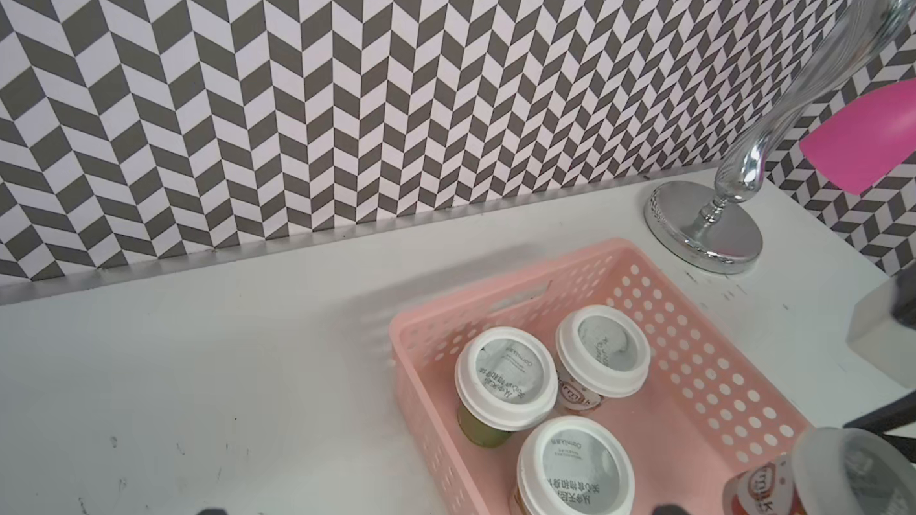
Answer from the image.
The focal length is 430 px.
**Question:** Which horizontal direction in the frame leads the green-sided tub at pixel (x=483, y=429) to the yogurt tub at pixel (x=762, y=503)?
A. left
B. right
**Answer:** B. right

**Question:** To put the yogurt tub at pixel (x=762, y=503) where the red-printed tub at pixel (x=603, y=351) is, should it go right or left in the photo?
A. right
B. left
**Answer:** B. left

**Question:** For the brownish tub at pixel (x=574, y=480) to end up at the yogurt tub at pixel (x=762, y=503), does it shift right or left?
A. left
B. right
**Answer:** B. right

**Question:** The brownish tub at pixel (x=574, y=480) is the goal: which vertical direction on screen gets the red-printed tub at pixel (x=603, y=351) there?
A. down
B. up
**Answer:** A. down

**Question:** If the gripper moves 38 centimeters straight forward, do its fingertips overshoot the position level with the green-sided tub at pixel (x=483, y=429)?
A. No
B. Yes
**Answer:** B. Yes

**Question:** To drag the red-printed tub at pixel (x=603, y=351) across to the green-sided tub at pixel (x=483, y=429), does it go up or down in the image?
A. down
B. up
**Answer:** A. down

